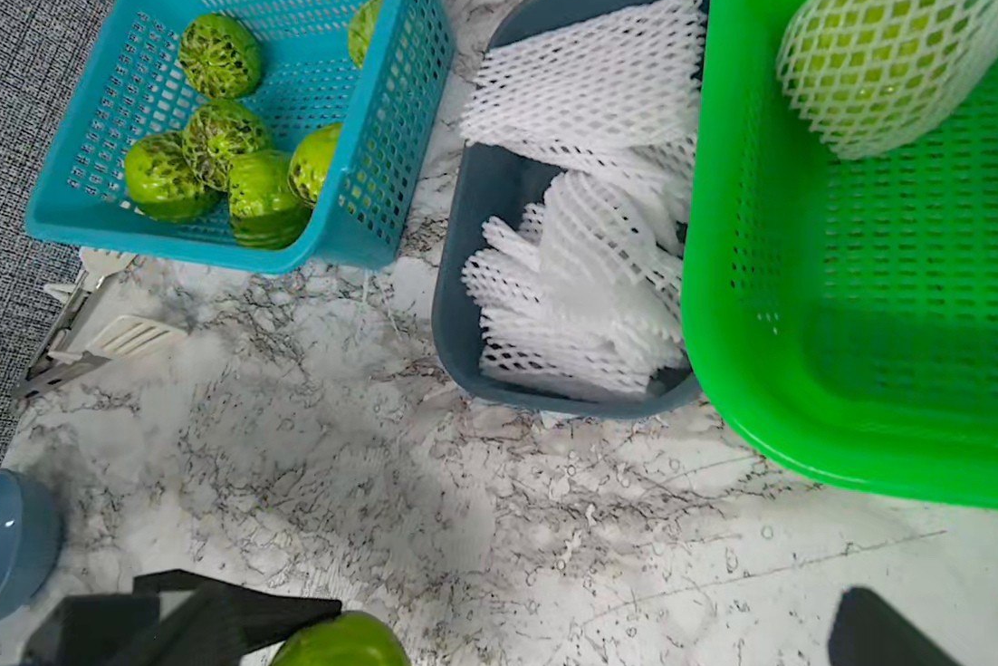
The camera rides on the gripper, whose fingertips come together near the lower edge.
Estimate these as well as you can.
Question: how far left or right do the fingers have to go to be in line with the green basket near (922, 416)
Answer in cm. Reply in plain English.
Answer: It comes to 17.6 centimeters right.

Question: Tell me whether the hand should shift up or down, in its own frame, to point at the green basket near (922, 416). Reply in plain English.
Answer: In the gripper frame, pointing straight at the green basket near (922, 416) requires the gripper to move down.

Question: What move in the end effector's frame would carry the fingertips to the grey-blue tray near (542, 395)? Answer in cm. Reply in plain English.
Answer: It's 0.3 centimeters left, 11.0 centimeters down and 20.8 centimeters forward.

